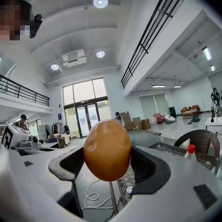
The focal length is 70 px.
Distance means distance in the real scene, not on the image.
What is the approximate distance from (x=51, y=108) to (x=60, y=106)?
76.6 cm

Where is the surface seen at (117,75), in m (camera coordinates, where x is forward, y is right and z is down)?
(4.767, 0.536, -2.743)

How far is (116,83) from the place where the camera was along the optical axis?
4673 mm

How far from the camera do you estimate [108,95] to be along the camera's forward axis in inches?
177.13

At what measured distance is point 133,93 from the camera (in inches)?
187.64

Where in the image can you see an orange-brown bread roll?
(107, 149)

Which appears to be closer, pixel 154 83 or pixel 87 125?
pixel 154 83

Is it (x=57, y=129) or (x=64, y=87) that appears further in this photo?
(x=64, y=87)

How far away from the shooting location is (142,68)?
2104 mm

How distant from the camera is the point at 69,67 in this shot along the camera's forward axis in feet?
11.665

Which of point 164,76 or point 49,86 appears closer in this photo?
point 164,76

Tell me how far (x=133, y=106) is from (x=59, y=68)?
229.42 inches

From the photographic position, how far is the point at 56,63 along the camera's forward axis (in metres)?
2.815

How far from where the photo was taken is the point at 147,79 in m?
2.902

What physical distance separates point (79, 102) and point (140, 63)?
14.047 ft

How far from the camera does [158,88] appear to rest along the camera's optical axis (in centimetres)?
477.1

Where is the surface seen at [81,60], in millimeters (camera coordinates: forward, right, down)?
(3494, -1871, -3305)

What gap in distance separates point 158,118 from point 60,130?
7.019 m

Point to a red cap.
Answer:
(190,151)
